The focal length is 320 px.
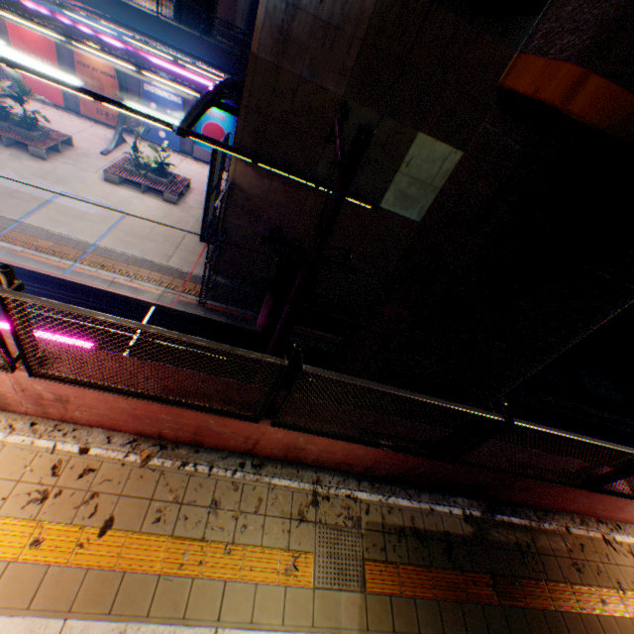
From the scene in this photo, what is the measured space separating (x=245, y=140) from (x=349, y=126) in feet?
12.7

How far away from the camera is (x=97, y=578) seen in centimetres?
317

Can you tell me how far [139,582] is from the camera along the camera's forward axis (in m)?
3.25

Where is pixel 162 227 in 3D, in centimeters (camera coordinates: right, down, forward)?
(-824, -479, 1695)

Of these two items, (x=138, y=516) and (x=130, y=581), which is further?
(x=138, y=516)

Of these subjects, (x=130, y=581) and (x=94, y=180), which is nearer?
(x=130, y=581)

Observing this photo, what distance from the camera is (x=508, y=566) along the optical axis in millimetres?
4754

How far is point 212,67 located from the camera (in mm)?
16625

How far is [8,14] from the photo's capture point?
35.3 feet

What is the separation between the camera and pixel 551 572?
4930 mm

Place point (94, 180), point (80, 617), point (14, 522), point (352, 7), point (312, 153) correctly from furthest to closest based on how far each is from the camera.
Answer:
point (94, 180) > point (312, 153) > point (352, 7) > point (14, 522) > point (80, 617)

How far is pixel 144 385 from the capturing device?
143 inches

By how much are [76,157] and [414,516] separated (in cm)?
2418

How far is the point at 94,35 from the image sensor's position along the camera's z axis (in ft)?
51.4

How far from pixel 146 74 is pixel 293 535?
50.1 ft

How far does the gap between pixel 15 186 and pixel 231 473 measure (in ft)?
62.3

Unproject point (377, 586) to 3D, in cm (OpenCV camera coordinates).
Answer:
(76, 338, 397)

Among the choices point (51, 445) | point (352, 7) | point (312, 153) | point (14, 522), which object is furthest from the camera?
point (312, 153)

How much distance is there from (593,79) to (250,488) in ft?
18.7

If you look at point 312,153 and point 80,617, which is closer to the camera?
point 80,617

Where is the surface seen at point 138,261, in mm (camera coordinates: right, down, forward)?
(-8276, -2591, 14672)

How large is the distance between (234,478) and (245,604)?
1.29 m

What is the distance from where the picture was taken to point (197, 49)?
19.3m
